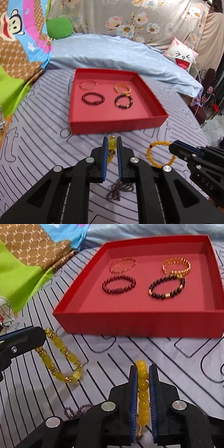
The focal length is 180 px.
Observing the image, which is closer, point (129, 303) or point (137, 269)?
point (129, 303)

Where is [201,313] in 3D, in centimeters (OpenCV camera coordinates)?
(9.6, -2.4, 17.6)

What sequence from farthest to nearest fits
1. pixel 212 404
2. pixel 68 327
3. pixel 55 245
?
pixel 55 245 > pixel 68 327 > pixel 212 404

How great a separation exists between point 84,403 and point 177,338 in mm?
147

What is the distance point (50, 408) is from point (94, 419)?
0.611 feet

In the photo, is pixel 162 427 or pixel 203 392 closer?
pixel 162 427

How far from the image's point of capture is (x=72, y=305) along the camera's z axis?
1.002 feet

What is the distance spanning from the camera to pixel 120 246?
38.5 centimetres

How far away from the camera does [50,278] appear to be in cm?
50.9

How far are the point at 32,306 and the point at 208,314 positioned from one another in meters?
0.379

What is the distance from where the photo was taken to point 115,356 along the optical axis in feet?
0.795

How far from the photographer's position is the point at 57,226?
0.541 m

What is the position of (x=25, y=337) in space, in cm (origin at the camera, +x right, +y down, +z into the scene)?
(-7.5, 0.2, 14.3)

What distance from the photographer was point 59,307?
0.911 feet

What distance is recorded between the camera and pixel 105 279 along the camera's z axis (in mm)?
369

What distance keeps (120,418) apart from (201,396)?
0.138 metres

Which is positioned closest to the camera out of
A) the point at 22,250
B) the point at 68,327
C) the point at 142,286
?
the point at 68,327

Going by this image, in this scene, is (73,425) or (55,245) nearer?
(73,425)

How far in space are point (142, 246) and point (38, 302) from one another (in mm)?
275

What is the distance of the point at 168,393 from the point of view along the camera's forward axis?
85mm

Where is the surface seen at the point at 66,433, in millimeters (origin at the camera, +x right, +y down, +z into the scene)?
(-21, 42, 68)

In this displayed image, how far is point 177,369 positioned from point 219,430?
14.8cm

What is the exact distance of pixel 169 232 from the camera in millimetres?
454
